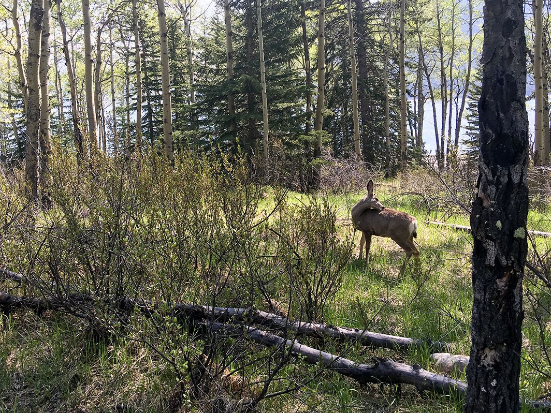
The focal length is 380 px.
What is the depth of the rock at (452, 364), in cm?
308.2
